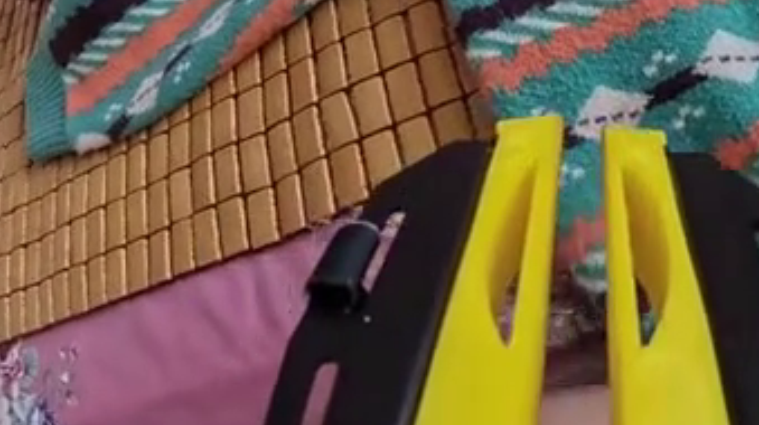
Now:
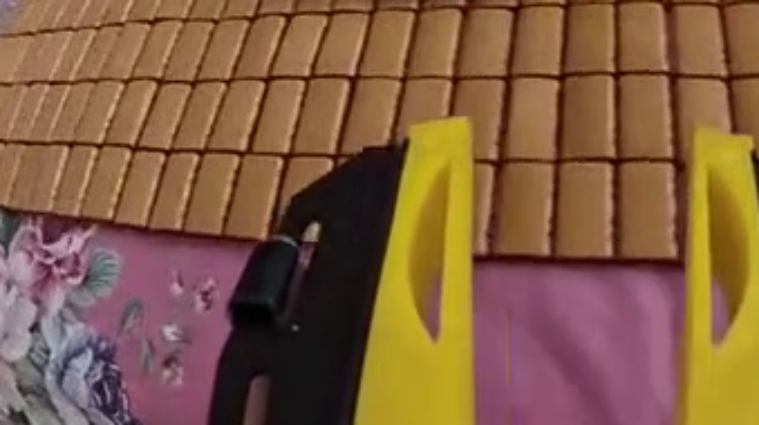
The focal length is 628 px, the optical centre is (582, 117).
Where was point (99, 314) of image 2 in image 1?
[35, 385]
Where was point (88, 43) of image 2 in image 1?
out of view
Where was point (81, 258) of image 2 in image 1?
[19, 361]
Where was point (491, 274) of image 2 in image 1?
[176, 288]
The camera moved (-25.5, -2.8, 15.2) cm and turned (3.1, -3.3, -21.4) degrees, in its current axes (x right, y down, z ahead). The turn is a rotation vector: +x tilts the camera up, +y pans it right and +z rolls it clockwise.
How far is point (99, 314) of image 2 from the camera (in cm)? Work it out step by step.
Match in image 1: (35, 385)
Lens distortion: too large to triangulate
Depth by eye ≈ 24.0 cm
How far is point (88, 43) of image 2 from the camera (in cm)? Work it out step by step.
Match in image 1: out of view, so can't triangulate
Depth by eye ≈ 31.6 cm
